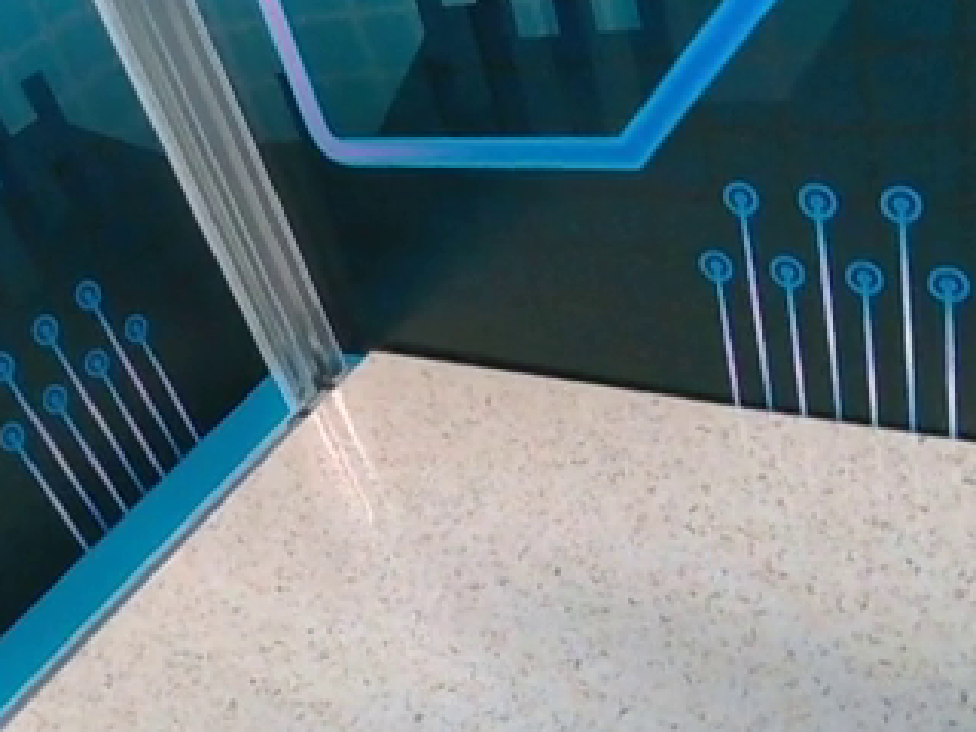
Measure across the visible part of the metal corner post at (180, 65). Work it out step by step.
True size ≈ 5.4 cm
Edge pixels: (134, 87), (215, 50)
Apparent size = √((215 - 134)² + (87 - 50)²) = 89 px
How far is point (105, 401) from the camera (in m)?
0.766
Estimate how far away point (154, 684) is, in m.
0.644
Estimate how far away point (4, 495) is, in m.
0.725
